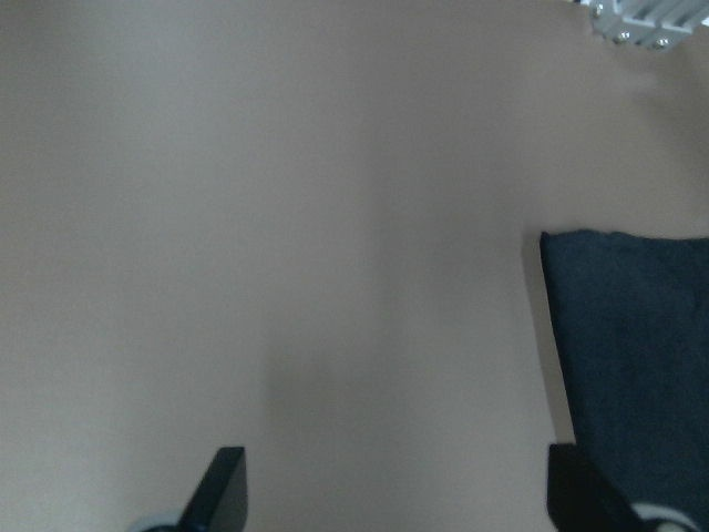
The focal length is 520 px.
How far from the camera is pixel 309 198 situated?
12.05 inches

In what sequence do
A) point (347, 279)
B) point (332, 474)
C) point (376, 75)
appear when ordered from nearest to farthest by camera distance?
1. point (332, 474)
2. point (347, 279)
3. point (376, 75)

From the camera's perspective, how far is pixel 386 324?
29.2 cm

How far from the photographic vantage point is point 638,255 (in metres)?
0.34

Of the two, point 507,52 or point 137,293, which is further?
point 507,52

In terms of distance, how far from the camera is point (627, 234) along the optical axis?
348 millimetres

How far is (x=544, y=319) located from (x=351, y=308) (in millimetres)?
120

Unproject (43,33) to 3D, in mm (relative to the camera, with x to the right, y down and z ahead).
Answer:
(-181, -136, 297)

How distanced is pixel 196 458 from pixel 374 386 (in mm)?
97

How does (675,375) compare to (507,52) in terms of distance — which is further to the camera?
(507,52)

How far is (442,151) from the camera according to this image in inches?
13.24

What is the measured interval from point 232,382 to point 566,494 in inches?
7.07

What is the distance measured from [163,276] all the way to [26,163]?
9.6 cm

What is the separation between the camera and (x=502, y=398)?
11.49 inches

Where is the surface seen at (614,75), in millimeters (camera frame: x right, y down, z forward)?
(194, -145, 385)

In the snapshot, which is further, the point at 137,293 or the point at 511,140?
the point at 511,140

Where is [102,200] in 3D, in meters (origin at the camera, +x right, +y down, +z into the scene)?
(-0.137, -0.037, 0.279)

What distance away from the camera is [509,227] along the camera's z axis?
1.083 ft

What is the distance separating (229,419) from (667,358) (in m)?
0.27

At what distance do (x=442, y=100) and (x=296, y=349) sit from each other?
194mm

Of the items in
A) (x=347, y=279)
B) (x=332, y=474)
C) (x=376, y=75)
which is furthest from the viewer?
(x=376, y=75)

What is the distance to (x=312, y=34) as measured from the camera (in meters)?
0.34

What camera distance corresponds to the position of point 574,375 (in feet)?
1.00
